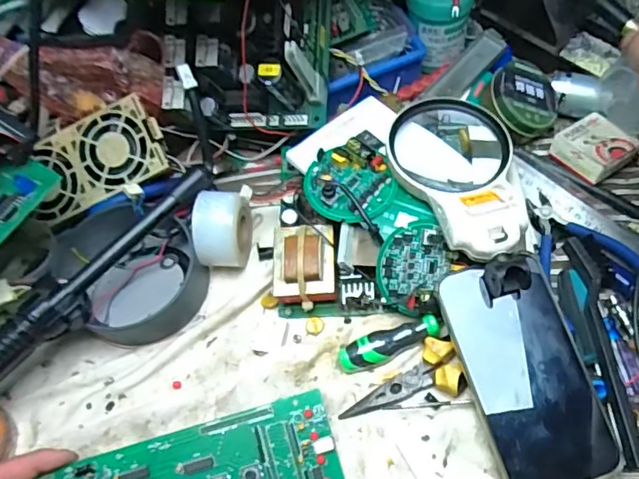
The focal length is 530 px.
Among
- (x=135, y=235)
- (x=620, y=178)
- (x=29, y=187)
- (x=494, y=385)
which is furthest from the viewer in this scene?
(x=620, y=178)

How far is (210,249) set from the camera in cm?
41.2

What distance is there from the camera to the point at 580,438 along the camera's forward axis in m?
0.316

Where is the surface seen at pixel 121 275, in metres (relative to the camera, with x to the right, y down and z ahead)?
(-0.158, 0.033, 0.450)

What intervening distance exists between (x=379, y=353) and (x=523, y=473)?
0.129m

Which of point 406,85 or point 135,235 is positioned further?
point 406,85

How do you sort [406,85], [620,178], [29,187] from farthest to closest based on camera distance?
[406,85], [620,178], [29,187]

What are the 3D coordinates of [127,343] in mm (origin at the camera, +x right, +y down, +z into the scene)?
(-149, 86, 429)

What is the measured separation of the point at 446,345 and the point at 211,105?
27.5 cm

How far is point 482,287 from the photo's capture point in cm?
37.0

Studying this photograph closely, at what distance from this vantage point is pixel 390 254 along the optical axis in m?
0.387

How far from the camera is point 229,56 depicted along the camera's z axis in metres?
0.462

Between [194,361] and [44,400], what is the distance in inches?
4.42

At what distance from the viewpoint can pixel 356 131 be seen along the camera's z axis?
0.450 metres

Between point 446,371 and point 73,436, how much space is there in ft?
0.903

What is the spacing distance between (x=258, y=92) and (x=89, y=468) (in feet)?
1.019

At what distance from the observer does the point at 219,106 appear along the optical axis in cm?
47.7

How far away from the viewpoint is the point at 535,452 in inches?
12.45

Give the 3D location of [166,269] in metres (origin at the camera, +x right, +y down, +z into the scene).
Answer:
(-0.122, 0.028, 0.448)

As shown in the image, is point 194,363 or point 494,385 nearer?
point 494,385

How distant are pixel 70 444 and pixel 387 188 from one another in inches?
11.82

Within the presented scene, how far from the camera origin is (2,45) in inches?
17.81

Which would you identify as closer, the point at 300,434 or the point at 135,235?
the point at 300,434
